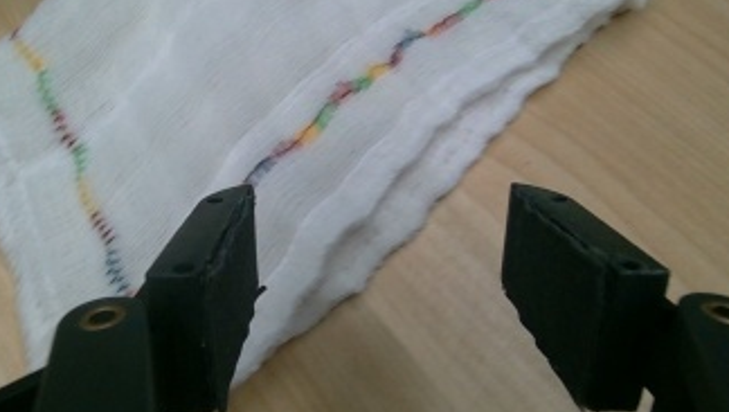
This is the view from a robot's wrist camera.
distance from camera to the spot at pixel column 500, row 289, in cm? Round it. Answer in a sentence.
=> Measured from the camera, the spot at pixel column 500, row 289 is 15 centimetres away.
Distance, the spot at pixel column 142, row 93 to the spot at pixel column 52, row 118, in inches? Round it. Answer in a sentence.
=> A string stretched from the spot at pixel column 142, row 93 to the spot at pixel column 52, row 118 would measure 1 inch.
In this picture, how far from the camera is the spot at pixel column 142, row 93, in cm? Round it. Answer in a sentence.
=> The estimated depth of the spot at pixel column 142, row 93 from the camera is 15 centimetres.
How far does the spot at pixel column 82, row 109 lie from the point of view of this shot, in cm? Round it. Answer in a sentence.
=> The spot at pixel column 82, row 109 sits 15 centimetres from the camera.
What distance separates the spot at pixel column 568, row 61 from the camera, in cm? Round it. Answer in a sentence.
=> The spot at pixel column 568, row 61 has a depth from the camera of 19 centimetres.
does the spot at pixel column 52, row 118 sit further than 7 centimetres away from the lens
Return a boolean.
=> true
